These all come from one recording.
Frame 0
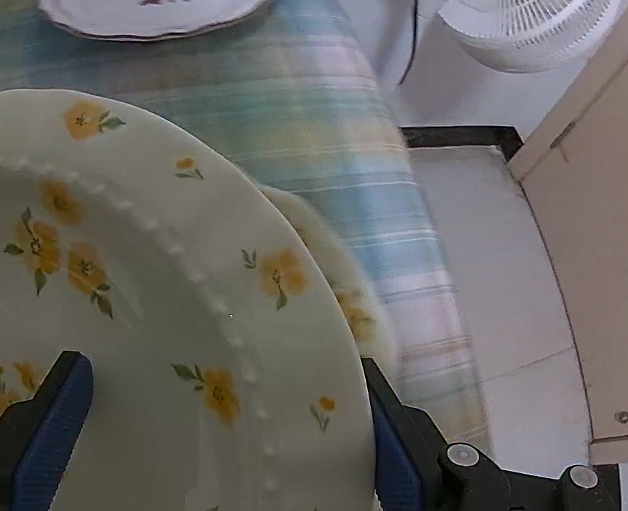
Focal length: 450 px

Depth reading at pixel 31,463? It's roughly 64mm from the lens.
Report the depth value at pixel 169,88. 245mm, roughly.
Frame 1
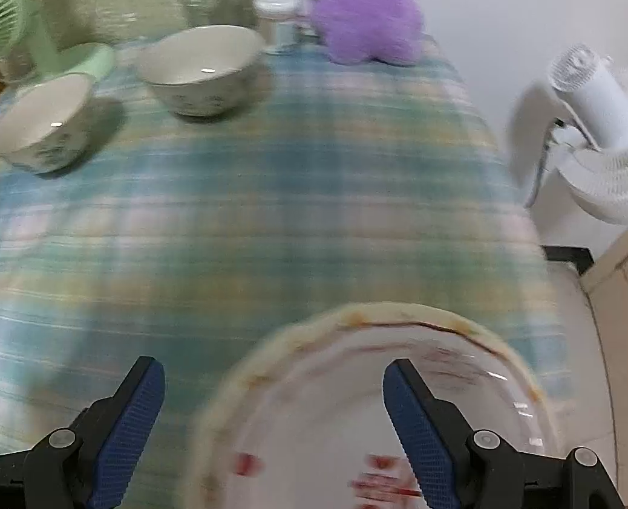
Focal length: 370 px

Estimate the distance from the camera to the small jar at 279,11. Somewhere near 374mm.
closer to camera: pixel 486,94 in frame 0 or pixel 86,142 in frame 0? Should be pixel 86,142 in frame 0.
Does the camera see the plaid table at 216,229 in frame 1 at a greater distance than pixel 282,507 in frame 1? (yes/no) Yes.
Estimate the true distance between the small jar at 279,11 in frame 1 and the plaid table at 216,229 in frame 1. Somewhere around 289mm.
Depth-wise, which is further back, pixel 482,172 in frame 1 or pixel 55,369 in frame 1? Pixel 482,172 in frame 1 is the more distant one.
